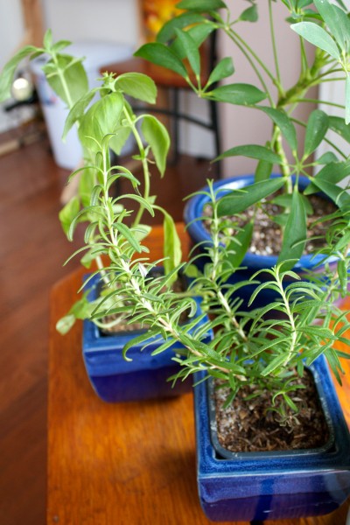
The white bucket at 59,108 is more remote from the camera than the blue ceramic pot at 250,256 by 174.3 cm.
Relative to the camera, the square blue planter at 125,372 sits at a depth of 90.2 cm.
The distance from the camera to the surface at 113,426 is 94.0 cm.
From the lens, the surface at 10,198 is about 258.4 cm away.
